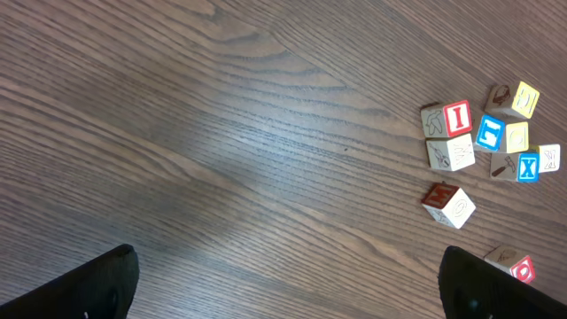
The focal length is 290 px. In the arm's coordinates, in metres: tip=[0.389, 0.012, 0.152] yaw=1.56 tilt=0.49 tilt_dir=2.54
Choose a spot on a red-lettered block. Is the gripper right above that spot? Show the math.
Red-lettered block: at (507, 257)
Where the gripper would land: (231, 189)
Error right in the picture ≈ 0.307 m
Error up in the picture ≈ -0.087 m
Picture right, in the arm's axes = (cos(yaw), sin(yaw)) = (cos(1.56), sin(1.56)) = (0.011, 1.000)
Picture up, in the arm's axes = (-sin(yaw), cos(yaw)) = (-1.000, 0.011)
Move = error right × picture right + error up × picture up = 0.307 × (0.011, 1.000) + (-0.087) × (-1.000, 0.011) = (0.090, 0.306) m
New position = tip + move = (0.389, 0.012) + (0.090, 0.306) = (0.479, 0.318) m
Length of the move = √(0.090² + 0.306²) = 0.319 m
Lined up (within 0.02 m)? 0.319 ≥ 0.02, so no
